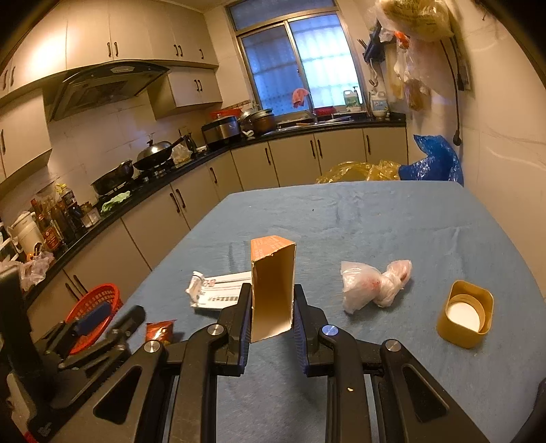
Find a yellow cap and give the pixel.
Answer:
(466, 319)

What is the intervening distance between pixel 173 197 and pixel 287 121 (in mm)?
1419

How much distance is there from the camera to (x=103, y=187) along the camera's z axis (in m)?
0.91

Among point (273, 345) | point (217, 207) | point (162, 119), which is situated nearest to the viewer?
point (273, 345)

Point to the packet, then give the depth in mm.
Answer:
(159, 332), 204 mm

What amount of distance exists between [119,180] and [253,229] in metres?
1.03

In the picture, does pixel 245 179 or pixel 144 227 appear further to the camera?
pixel 245 179

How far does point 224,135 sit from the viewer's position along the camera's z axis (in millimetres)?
1597

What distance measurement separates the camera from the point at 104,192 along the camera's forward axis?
93.4 centimetres

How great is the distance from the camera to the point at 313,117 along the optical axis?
1.67 m

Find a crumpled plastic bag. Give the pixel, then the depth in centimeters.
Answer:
(375, 283), 18.8 centimeters

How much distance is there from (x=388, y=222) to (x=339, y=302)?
198 mm

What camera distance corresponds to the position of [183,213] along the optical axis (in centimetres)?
122.5

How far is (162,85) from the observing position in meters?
1.26

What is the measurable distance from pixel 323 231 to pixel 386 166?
672 millimetres

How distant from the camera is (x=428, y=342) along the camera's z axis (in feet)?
0.48

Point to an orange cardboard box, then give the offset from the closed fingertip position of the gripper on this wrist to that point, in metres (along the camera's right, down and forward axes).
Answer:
(273,293), offset (0.001, -0.006, -0.024)

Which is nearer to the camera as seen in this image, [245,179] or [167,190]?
[167,190]

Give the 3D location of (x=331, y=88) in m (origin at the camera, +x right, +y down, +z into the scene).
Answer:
(0.630, -1.475, 1.649)

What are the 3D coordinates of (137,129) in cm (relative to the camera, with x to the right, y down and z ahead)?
(-110.0, -88.7, 133.3)

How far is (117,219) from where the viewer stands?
0.80 metres
